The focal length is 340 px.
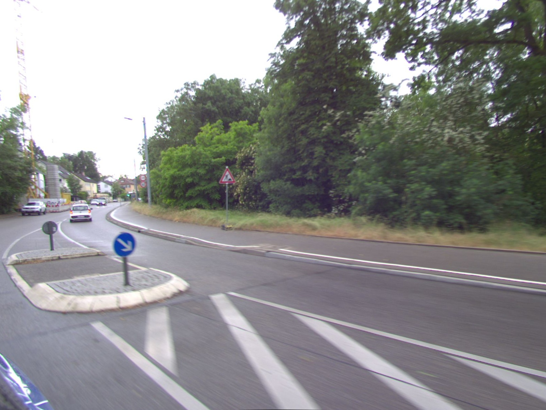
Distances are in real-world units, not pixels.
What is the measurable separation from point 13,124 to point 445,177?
142 ft

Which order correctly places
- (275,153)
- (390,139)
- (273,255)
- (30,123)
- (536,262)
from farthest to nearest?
1. (30,123)
2. (275,153)
3. (390,139)
4. (273,255)
5. (536,262)

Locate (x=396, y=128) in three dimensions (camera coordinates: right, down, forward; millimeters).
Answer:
(4754, -2873, 12983)

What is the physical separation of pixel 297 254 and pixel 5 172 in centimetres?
4459

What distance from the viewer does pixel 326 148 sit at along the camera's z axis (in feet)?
59.4

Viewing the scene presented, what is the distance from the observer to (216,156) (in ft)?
84.2

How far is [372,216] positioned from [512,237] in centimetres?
587

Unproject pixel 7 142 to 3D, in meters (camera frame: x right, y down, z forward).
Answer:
(-29.64, -6.77, 38.90)

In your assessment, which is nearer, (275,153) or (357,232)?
(357,232)

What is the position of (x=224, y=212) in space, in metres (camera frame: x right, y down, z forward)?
(-3.17, 0.47, 22.28)

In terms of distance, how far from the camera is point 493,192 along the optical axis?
42.3ft

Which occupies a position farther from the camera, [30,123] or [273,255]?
[30,123]

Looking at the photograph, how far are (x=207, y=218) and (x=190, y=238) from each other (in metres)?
4.51

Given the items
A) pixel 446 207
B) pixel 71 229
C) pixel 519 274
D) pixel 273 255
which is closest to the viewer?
pixel 519 274

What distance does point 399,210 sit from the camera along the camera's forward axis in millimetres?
13303

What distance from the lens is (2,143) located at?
36.0m

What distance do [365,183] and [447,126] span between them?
4.43 meters

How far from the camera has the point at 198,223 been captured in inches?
798

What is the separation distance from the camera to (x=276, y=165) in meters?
20.4

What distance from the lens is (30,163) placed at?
44.7 m

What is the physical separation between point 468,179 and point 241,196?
1768 cm

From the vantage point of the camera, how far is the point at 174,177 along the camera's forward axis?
982 inches

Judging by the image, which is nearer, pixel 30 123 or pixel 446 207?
pixel 446 207
